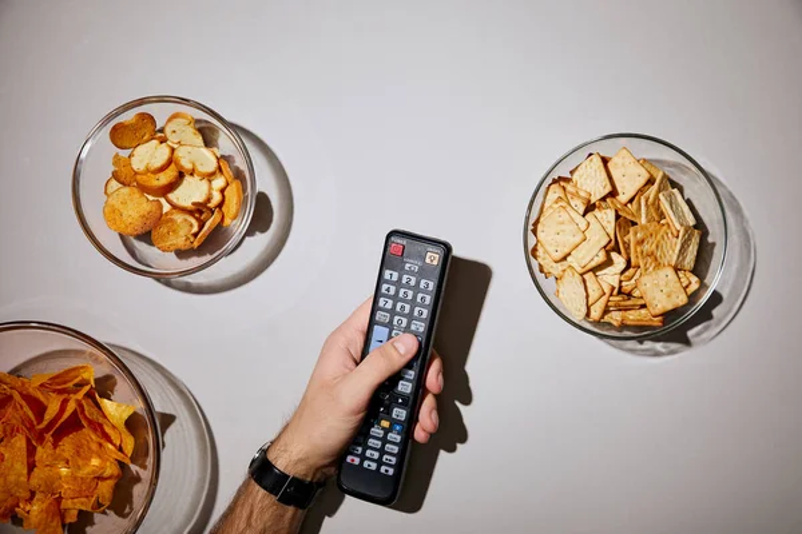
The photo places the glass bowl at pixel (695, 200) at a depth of 759 millimetres.
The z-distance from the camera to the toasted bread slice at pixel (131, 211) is 773 millimetres.
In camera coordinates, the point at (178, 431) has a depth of 816 millimetres.
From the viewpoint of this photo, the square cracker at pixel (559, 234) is 731 millimetres away.
